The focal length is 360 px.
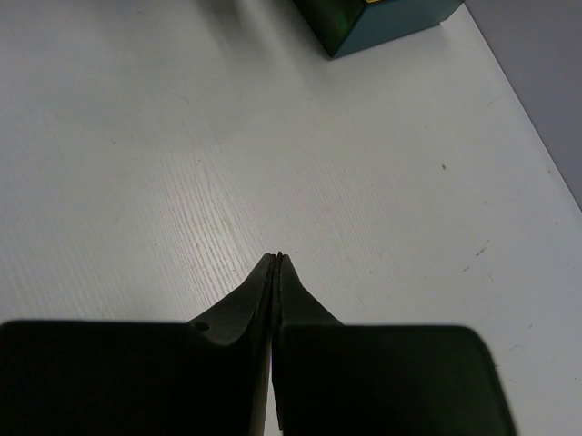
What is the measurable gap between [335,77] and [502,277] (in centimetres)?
31.1

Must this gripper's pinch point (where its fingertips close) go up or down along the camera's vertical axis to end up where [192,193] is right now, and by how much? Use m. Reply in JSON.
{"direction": "up", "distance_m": 0.043}

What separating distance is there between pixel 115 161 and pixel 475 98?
0.476 metres

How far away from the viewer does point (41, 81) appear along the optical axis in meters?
0.293

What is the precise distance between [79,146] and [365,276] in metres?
0.281

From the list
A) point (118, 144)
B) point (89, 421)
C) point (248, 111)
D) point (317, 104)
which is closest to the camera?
point (89, 421)

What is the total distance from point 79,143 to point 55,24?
117 millimetres

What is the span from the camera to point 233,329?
75 mm

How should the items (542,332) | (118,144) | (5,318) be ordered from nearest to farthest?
1. (5,318)
2. (118,144)
3. (542,332)

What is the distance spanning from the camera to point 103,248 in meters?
0.276

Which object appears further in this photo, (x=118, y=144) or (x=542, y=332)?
(x=542, y=332)

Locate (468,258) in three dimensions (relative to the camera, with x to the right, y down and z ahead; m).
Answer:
(0.207, 0.041, 0.413)

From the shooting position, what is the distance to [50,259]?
261 mm

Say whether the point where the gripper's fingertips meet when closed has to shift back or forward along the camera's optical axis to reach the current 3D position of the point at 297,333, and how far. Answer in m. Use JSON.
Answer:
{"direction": "back", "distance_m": 0.116}

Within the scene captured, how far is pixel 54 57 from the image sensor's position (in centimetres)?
30.2

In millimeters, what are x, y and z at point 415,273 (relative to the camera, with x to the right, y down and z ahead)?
(132, 54, 379)

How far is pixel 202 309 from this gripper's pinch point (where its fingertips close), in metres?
0.165

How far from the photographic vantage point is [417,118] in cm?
44.7

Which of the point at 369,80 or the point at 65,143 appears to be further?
the point at 369,80

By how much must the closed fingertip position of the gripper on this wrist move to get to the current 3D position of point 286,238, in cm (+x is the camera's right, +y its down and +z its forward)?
(0.2, -0.2, 18.6)

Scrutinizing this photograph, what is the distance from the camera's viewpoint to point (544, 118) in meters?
0.529

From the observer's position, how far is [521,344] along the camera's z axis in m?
0.407

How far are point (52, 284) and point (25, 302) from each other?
0.77 inches

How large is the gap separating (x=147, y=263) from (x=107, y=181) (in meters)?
0.076

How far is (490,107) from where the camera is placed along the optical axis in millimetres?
511

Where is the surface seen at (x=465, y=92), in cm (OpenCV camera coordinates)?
(24.5, -18.5, 49.8)
